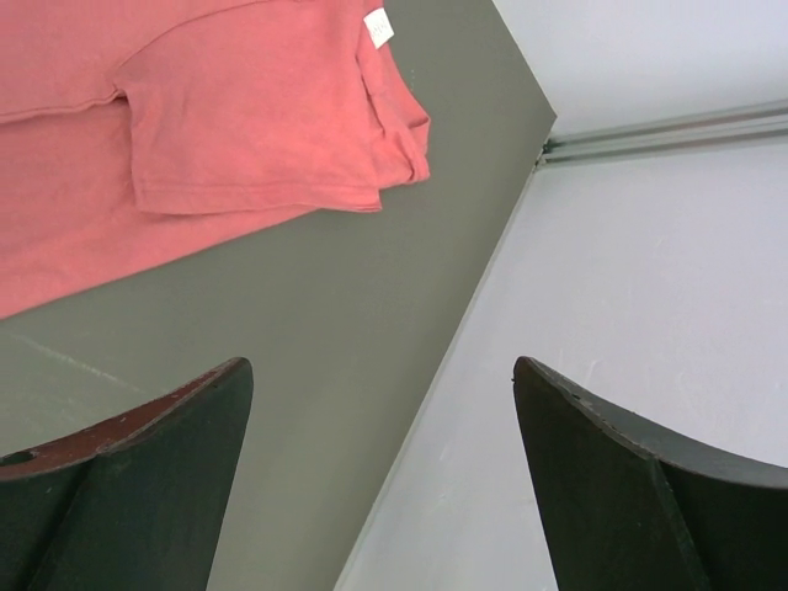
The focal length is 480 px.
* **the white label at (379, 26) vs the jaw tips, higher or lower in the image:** higher
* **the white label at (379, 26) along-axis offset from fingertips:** 39.0 cm
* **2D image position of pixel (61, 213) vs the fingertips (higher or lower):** higher
